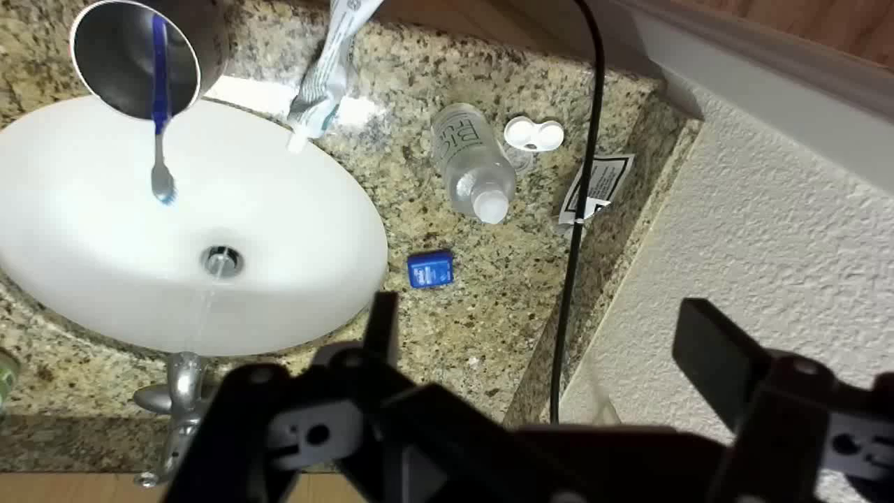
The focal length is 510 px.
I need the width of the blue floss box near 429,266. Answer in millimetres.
About 50 mm, judging by the image.
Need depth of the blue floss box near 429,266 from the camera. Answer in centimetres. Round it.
It's roughly 59 cm from the lens.
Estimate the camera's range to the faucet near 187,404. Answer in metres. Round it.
It's 0.60 m away.
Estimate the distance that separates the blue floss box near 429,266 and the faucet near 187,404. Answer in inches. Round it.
approx 13 in
